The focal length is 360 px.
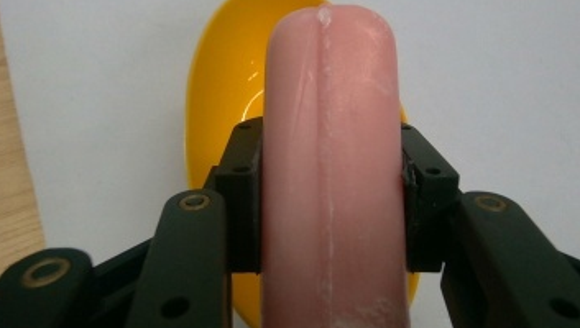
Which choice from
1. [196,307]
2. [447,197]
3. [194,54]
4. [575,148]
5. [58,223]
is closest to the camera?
[196,307]

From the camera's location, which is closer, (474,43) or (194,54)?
(194,54)

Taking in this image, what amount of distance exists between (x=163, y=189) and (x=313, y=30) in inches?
4.79

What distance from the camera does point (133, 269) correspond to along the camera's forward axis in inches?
2.77

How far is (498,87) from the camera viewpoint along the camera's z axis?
0.185m

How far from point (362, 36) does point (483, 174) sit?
0.456 feet

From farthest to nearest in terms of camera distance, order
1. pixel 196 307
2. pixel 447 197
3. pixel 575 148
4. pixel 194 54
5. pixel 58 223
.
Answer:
pixel 575 148
pixel 58 223
pixel 194 54
pixel 447 197
pixel 196 307

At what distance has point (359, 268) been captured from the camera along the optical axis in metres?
0.061

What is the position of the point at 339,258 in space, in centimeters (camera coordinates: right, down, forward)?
(0.8, 1.6, 6.1)

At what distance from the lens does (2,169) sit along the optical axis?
0.574 ft

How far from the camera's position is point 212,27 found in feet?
0.398

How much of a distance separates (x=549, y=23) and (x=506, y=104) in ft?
0.202

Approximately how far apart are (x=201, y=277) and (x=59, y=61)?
16.9 cm

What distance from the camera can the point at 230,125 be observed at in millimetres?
136

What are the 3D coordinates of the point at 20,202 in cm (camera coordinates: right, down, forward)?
(-12.8, 1.8, 17.2)

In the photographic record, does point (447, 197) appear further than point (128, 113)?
No

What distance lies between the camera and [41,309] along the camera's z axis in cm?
5.0

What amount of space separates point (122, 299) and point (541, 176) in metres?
0.192

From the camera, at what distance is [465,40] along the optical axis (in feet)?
0.626

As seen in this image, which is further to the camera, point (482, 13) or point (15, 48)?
point (482, 13)

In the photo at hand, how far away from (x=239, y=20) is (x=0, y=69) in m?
0.142

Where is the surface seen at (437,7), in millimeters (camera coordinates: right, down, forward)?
(83, -88, 195)

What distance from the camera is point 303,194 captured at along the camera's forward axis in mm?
63
